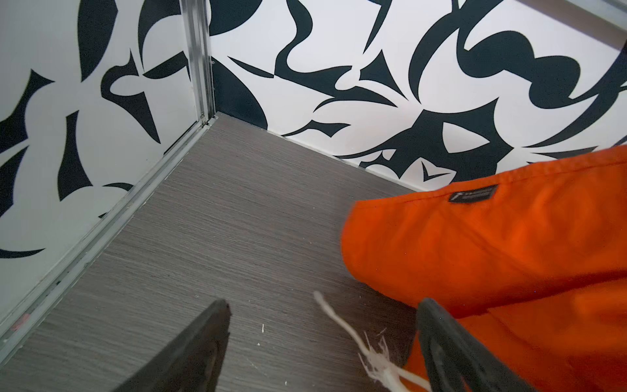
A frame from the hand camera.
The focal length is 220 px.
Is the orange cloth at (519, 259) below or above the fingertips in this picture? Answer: above
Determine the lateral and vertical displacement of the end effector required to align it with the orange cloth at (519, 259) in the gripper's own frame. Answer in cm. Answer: right: 14.0, down: 2.3
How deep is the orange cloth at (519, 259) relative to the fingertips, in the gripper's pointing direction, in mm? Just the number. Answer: 53
